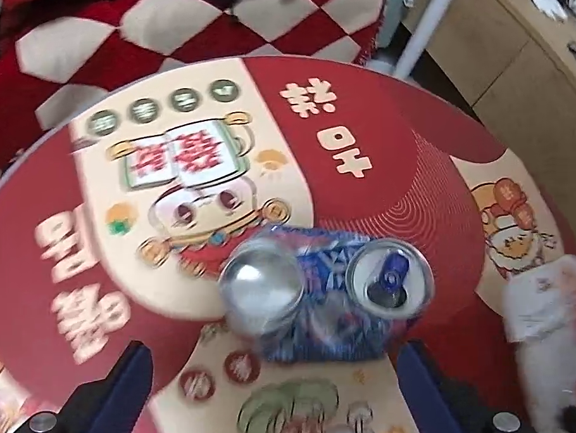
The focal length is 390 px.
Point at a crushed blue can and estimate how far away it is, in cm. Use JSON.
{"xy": [326, 294], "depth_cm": 23.1}
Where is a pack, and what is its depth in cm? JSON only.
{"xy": [561, 326], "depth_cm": 20.7}
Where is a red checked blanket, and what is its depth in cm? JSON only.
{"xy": [212, 28], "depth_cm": 54.6}
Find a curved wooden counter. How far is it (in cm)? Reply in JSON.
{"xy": [548, 72], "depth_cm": 50.2}
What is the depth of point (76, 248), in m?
0.225
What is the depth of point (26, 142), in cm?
54.1
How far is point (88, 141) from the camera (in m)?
0.253
